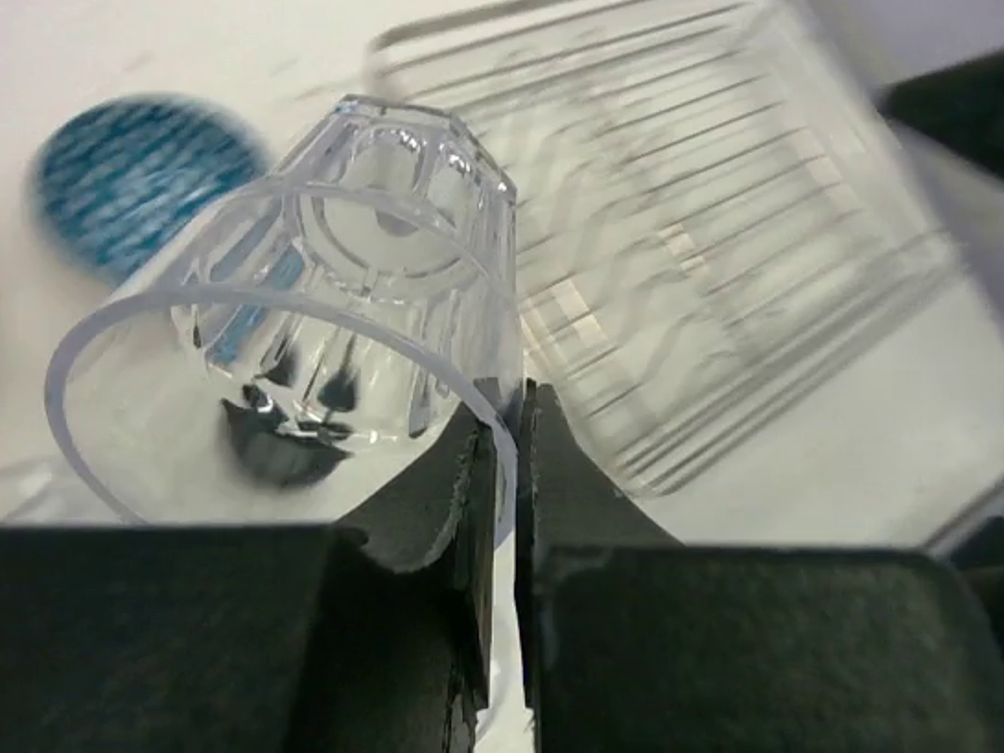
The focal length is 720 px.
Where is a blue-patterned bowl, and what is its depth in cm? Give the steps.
Pixel: (129, 168)
Opposite edges: (54, 232), (215, 109)
Size in the image = sqrt((215 - 54)^2 + (232 - 109)^2) = 203 px
Physical size: about 11.0 cm
Depth = focal length * physical size / size in the image = 720 * 11.0 / 203 = 39.0 cm
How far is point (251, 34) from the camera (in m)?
0.509
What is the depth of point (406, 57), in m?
0.549
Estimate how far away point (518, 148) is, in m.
0.557
